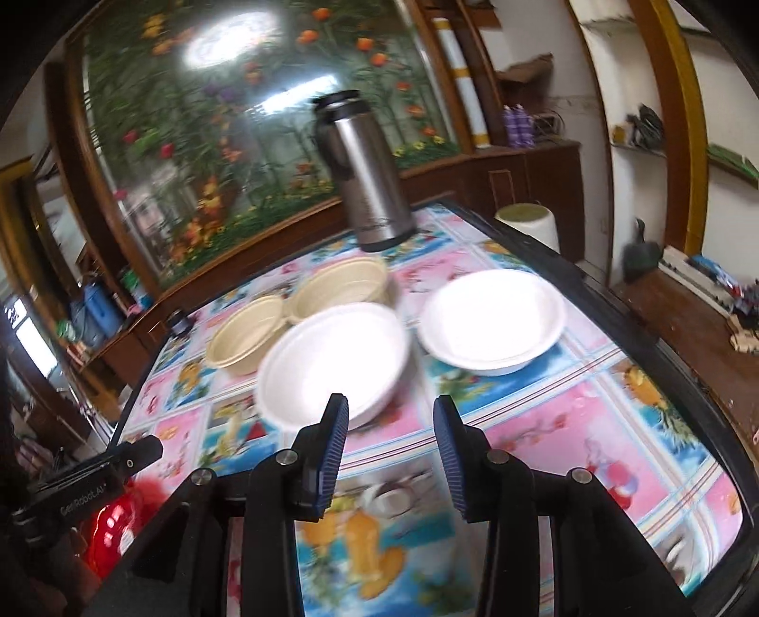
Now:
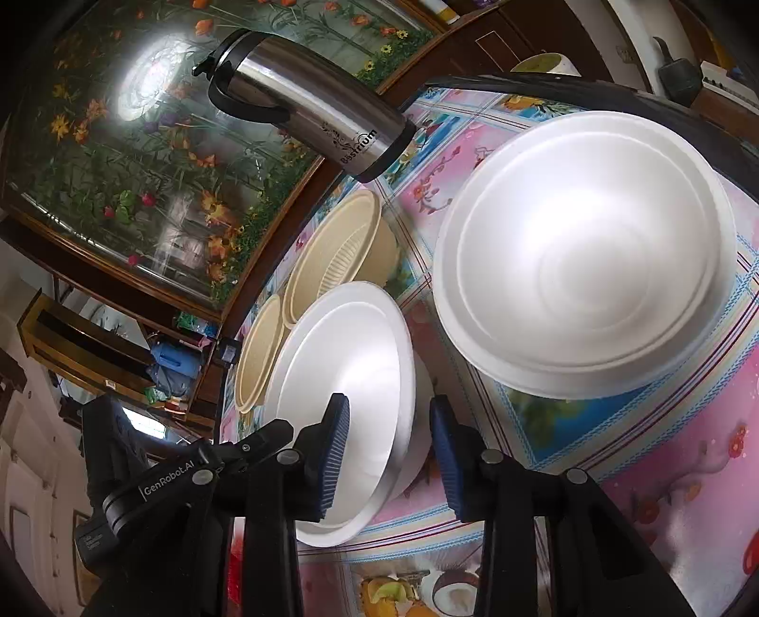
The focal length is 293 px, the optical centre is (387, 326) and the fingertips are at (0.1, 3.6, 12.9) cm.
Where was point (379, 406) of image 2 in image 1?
[359, 382]
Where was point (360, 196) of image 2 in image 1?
[371, 261]
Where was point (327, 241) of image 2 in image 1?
[338, 277]
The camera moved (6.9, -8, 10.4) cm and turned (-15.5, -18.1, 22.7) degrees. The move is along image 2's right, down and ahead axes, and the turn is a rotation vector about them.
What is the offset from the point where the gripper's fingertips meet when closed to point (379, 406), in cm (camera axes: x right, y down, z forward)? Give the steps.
Match in image 1: (359, 382)
Lens distortion: small
With the camera's turn undone = (359, 382) rotated by (15.5, 18.1, -22.7) degrees = (459, 292)
Shift in y = 292 - 406 = -114 px
Pixels from centre = 292 - 326 = -34 px
Depth = (focal length * move down - pixels from centre * move ahead) / shift = (293 * (-8) - (-34) * 10.4) / (-114) = (-2344 - (-353.6)) / (-114) = -1990.4 / (-114) = 17.5 cm
Right of the camera = (x - centre x) * depth / focal length = (379 - 387) * 17.5 / 293 = -0.5 cm
Down from the camera = (y - centre y) * depth / focal length = (406 - 326) * 17.5 / 293 = 4.8 cm
From the fingertips = (right, down, depth) - fingertips = (-0.5, 4.8, 17.5) - (0.1, 3.6, 12.9) = (-0.6, 1.2, 4.6) cm
Between the fingers? no
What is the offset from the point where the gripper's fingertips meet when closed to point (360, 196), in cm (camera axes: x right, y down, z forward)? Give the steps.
Match in image 1: (371, 261)
Lens distortion: small
With the camera's turn undone = (371, 261) rotated by (15.5, 18.1, -22.7) degrees = (422, 163)
Shift in x = 422 - 360 = 62 px
Pixels from centre = 422 - 387 = 35 px
Depth = (focal length * move right - pixels from centre * move ahead) / shift = (293 * 6.9 - 35 * 10.4) / 62 = (2021.7 - 364) / 62 = 1657.7 / 62 = 26.7 cm
Right of the camera ≈ -2.7 cm
Down from the camera ≈ -12.8 cm
From the fingertips = (right, down, depth) - fingertips = (-2.7, -12.8, 26.7) - (0.1, 3.6, 12.9) = (-2.8, -16.4, 13.8) cm
Between the fingers? no
